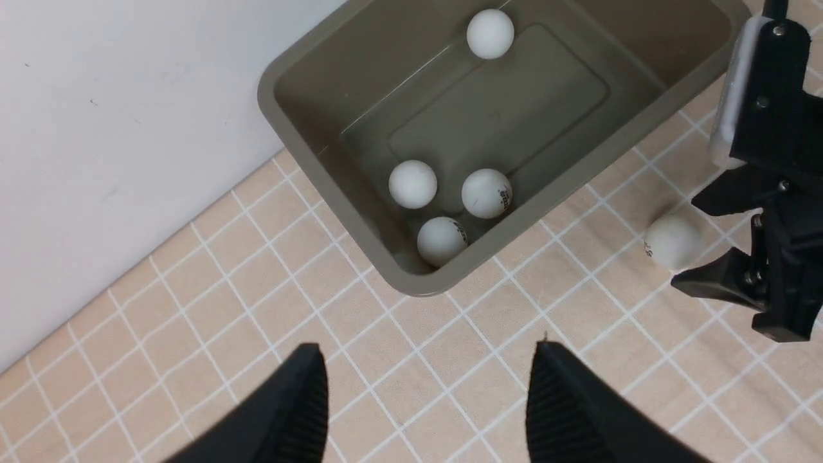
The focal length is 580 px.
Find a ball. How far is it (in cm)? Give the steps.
Location: (490, 33)
Edge pixels: (467, 34), (514, 34)
Apparent size = 514 − 467 = 47 px
True size ≈ 3.9 cm
Depth = focal length × true size / apparent size = 580 × 3.9 / 47 = 48.1 cm
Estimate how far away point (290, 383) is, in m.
0.095
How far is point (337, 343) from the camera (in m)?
0.475
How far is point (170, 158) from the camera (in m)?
0.464
